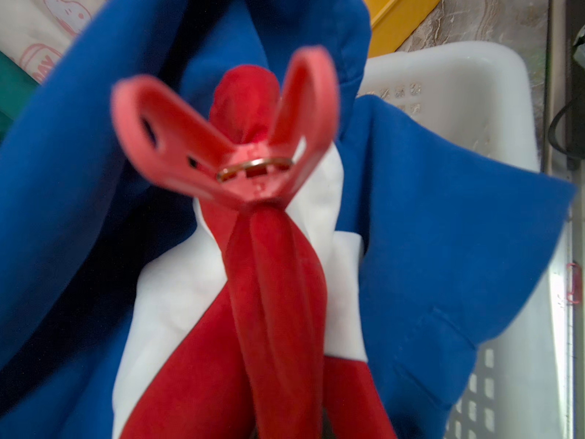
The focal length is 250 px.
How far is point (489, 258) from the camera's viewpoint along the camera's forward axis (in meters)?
0.080

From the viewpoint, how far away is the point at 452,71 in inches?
5.94

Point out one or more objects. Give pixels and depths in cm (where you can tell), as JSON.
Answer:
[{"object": "blue jacket", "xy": [441, 247], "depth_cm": 8.7}, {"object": "coral clothespin", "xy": [244, 167]}]

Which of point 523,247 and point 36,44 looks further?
point 36,44

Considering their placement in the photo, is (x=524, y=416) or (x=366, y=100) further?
(x=366, y=100)

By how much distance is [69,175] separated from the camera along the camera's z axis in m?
0.062

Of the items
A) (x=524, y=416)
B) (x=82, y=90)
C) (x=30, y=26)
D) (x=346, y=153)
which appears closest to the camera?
(x=82, y=90)

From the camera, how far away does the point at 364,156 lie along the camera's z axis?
12.3cm

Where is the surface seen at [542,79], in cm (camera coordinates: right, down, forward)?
(23.0, -12.0, 22.8)

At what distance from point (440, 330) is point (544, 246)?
4.0 cm

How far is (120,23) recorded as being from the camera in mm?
62

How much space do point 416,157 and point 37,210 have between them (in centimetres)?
12.7

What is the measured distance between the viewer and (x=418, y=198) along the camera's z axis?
0.099 metres

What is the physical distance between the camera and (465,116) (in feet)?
0.503

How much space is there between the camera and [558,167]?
0.196 m

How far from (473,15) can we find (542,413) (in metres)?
0.378

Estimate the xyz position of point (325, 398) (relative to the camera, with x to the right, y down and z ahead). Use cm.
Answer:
(0.9, 4.7, 6.8)

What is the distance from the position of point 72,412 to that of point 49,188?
0.284 ft
